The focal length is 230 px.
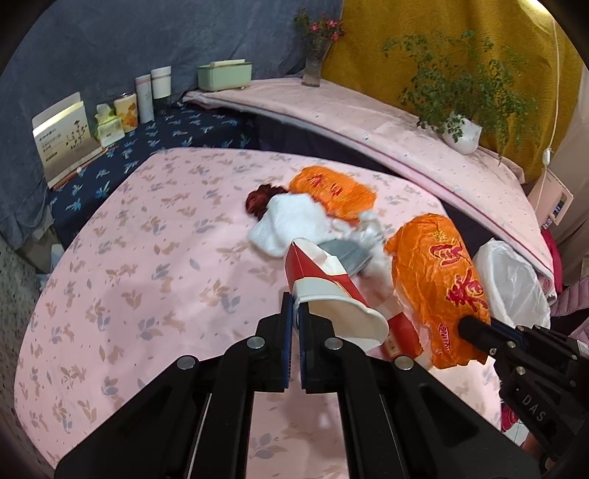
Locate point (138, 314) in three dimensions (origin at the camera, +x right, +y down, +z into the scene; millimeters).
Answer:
(-173, 83, 195)

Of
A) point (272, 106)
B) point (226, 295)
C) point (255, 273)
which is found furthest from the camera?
point (272, 106)

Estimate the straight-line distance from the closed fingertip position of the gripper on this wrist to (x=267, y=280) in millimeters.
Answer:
123

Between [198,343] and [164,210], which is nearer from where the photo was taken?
[198,343]

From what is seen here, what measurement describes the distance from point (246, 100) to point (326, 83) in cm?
65.6

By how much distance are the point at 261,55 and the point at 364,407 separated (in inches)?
48.52

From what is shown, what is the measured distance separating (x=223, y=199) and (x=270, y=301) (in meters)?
0.18

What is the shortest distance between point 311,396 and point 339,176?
1.039 feet

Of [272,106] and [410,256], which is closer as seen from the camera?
[410,256]

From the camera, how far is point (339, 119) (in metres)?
0.53

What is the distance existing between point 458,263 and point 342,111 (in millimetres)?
671

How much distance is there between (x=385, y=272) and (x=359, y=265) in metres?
0.06

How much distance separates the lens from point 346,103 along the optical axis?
74.2cm

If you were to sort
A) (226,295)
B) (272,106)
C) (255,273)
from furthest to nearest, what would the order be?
(272,106) > (255,273) > (226,295)

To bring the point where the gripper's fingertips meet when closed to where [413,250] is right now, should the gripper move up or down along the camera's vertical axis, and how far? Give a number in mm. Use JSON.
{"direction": "up", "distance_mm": 26}

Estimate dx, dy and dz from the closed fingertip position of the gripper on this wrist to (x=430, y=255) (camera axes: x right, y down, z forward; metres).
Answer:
(0.105, -0.022, 0.023)

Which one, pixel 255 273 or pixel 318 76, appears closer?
pixel 255 273

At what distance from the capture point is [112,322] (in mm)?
181

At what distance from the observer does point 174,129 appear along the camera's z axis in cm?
58.0

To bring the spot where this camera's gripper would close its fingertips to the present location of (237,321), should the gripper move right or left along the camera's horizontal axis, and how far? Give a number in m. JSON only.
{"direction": "left", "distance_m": 0.058}

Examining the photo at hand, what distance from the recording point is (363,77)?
0.91 m

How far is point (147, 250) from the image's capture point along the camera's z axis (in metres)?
0.26

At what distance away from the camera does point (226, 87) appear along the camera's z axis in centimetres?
69.3

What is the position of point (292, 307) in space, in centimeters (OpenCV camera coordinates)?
(-0.2, 3.3, 10.6)

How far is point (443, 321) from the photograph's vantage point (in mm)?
133

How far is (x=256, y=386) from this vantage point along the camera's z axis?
0.213ft

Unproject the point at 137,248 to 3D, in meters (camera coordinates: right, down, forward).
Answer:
(-0.216, 0.012, 0.255)
